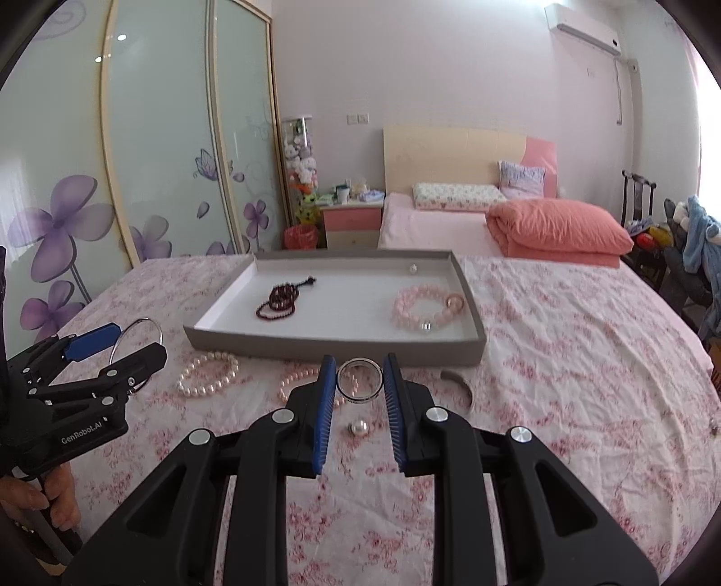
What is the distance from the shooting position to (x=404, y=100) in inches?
70.12

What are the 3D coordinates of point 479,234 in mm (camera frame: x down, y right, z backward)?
(-307, 634, -1357)

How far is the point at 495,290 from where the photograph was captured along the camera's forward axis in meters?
0.359

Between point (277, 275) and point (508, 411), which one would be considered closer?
point (508, 411)

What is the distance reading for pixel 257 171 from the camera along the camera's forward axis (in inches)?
71.41

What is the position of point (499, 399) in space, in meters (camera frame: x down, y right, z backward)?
(0.093, 0.122, -0.208)

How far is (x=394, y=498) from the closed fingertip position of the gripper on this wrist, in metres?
0.106

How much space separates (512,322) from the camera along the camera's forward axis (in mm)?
298

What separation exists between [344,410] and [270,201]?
211.3 cm

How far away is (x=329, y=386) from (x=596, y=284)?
0.494 m

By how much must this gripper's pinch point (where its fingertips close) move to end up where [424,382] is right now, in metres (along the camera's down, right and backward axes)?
(0.045, 0.058, -0.110)

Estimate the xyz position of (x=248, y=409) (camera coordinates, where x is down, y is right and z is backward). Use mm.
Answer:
(104, -100, -220)

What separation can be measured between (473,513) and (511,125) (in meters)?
2.503

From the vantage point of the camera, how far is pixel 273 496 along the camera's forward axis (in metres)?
0.045

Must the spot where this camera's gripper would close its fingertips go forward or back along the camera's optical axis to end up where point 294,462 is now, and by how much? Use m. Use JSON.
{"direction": "back", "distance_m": 0.070}

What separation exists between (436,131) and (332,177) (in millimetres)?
935

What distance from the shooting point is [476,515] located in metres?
0.038

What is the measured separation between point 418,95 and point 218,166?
1567 millimetres

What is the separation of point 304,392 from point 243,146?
196.7 cm

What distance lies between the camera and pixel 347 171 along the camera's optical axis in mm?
2149

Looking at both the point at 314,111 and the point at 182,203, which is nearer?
the point at 182,203

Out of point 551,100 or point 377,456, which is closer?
point 377,456

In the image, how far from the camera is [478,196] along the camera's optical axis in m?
1.677

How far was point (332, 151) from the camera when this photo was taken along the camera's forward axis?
2075 millimetres

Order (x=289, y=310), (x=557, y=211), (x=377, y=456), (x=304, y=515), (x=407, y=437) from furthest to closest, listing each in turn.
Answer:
(x=557, y=211), (x=289, y=310), (x=377, y=456), (x=304, y=515), (x=407, y=437)

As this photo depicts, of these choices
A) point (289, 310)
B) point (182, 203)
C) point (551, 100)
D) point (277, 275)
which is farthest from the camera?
point (551, 100)

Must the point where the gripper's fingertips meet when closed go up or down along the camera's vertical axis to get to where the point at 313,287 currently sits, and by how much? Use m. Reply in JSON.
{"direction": "up", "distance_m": 0.044}
